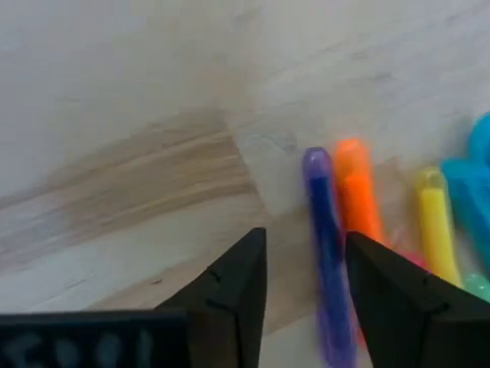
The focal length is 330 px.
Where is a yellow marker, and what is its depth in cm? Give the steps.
Location: (434, 208)
Edge pixels: (421, 231), (453, 226)
Size in the image = √((453 − 421)² + (231 − 226)²) = 32 px
Actual size ≈ 1.2 cm
Depth = focal length × actual size ÷ size in the image = 330 × 1.2 ÷ 32 = 12.4 cm
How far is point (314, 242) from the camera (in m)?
0.116
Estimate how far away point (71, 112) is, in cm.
9.2
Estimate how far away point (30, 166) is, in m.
0.094
